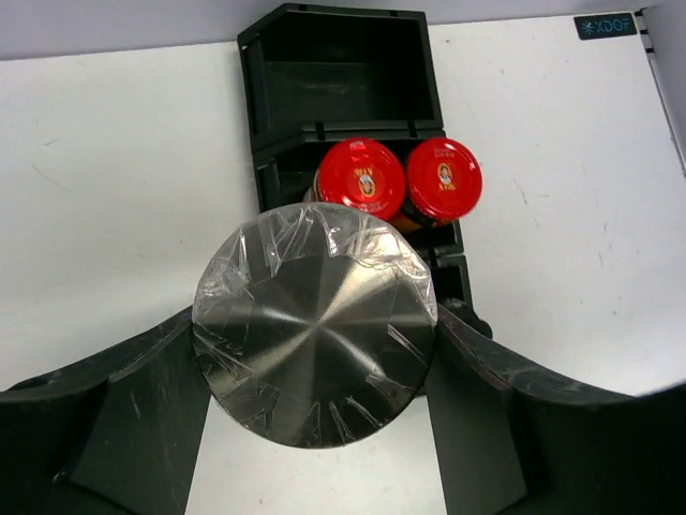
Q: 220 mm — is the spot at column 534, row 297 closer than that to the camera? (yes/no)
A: No
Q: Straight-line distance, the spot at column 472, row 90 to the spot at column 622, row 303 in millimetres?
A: 332 mm
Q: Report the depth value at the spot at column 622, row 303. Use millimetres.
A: 535 mm
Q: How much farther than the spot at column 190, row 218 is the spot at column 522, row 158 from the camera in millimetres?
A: 113 mm
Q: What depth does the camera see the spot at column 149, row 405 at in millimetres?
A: 91 mm
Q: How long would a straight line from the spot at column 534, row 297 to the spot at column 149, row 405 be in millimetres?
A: 497 mm
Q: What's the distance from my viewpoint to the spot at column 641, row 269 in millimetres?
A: 550 mm
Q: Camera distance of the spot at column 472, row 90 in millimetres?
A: 513 mm
